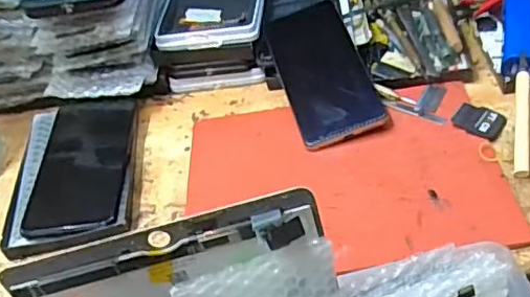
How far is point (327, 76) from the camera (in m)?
0.533
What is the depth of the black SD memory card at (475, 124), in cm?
51.0
